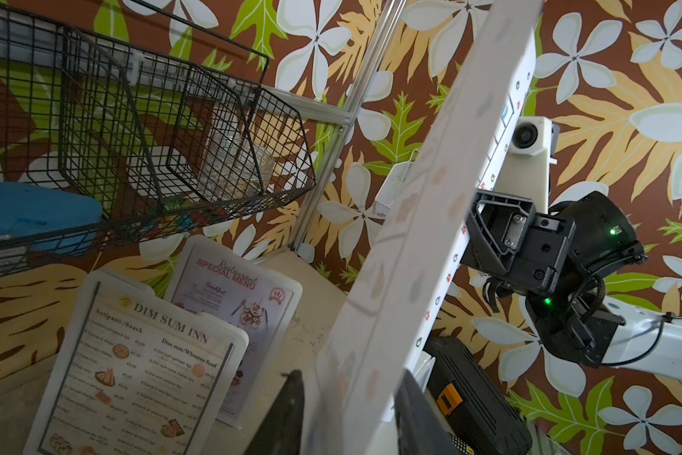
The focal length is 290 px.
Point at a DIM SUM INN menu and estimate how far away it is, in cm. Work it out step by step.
Location: (146, 364)
Edge pixels: (56, 362), (211, 425)
Size in pixels = √((211 - 56)² + (425 - 362)²) = 167 px
Actual size ≈ 16.7 cm
Depth = focal length · actual size / size in pixels = 290 · 16.7 / 167 = 29.0 cm
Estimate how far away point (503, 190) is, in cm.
27.9
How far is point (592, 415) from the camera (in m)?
0.663
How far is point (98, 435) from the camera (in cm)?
30.9
